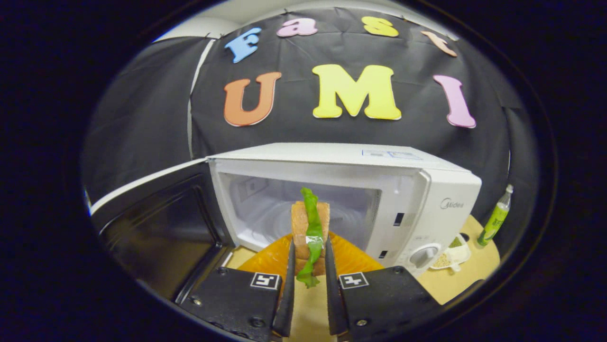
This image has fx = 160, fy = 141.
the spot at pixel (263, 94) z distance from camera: 551 millimeters
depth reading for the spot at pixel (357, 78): 457 millimeters
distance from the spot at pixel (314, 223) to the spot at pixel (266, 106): 604 millimeters
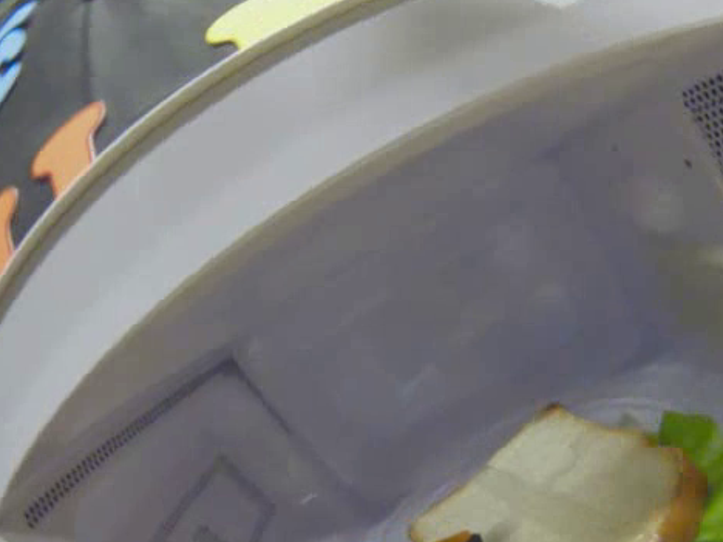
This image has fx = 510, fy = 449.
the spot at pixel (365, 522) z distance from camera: 316 millimeters
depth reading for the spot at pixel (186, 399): 294 millimeters
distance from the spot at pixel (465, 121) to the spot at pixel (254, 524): 285 millimeters
